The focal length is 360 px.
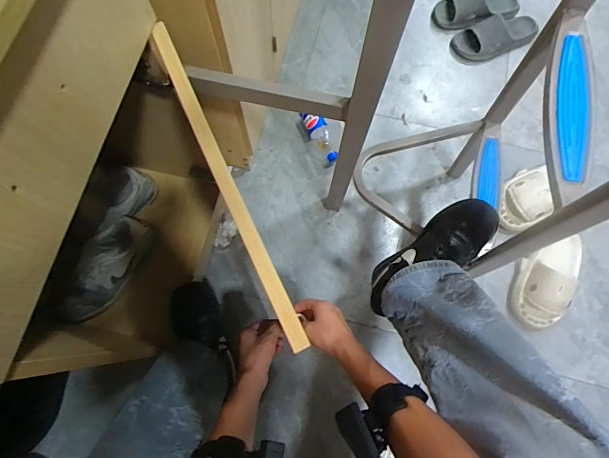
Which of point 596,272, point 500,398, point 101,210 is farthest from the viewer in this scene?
point 596,272

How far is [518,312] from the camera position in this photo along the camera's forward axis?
2.861ft

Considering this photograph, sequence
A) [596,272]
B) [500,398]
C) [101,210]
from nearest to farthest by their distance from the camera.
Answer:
[500,398]
[101,210]
[596,272]

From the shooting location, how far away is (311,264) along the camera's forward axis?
929mm

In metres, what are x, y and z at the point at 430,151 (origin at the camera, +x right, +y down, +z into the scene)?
(0.354, -0.216, 1.016)

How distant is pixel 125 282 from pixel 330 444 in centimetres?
57.3

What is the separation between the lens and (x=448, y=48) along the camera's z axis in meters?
1.10

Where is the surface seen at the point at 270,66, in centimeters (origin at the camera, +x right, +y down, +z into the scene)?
(-8.2, -39.3, 87.9)

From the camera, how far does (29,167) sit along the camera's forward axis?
28.2cm

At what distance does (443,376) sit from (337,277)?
0.47 metres

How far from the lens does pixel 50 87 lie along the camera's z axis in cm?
28.4

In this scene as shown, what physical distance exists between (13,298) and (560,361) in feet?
3.45

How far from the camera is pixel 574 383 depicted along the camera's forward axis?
84.5 centimetres

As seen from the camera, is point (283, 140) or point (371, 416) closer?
point (371, 416)

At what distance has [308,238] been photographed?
94.8 centimetres

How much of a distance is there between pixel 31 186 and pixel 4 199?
3.0cm

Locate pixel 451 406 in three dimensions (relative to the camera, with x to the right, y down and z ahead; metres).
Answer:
(0.175, 0.210, 0.431)

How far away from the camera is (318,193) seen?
97.7 cm

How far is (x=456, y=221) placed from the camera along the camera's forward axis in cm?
61.2

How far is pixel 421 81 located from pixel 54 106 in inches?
39.67

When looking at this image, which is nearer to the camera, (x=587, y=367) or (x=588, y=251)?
(x=587, y=367)

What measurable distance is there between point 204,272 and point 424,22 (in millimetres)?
993
